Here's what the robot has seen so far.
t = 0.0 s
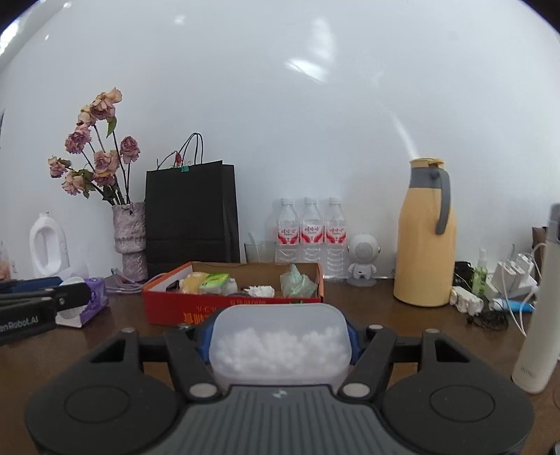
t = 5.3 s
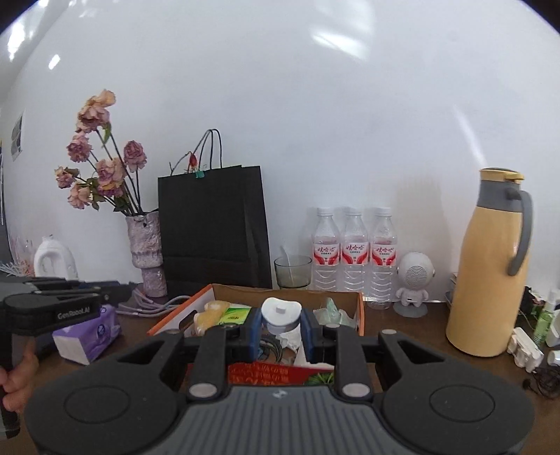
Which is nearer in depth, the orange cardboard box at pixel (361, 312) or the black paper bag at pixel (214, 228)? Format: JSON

{"result": "orange cardboard box"}

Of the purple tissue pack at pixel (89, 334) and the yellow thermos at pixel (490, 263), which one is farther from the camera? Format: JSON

{"result": "purple tissue pack"}

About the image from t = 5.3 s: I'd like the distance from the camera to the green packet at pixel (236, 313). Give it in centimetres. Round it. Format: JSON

{"result_cm": 45}

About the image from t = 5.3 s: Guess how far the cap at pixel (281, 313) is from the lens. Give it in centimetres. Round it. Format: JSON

{"result_cm": 14}

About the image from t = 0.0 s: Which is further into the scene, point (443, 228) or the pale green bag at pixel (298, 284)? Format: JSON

{"result": "pale green bag at pixel (298, 284)"}

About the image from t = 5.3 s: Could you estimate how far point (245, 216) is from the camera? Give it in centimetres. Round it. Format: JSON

{"result_cm": 51}

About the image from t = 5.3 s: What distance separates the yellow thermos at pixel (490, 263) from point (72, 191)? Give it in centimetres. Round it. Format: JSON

{"result_cm": 90}

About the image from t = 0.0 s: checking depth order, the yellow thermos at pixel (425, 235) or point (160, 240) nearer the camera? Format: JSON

{"result": "yellow thermos at pixel (425, 235)"}

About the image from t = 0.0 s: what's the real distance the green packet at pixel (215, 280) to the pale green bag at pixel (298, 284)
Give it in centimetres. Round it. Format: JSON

{"result_cm": 17}

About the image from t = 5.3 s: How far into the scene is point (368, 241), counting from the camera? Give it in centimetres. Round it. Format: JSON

{"result_cm": 53}

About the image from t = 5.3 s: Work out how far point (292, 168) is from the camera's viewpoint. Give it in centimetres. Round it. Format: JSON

{"result_cm": 57}

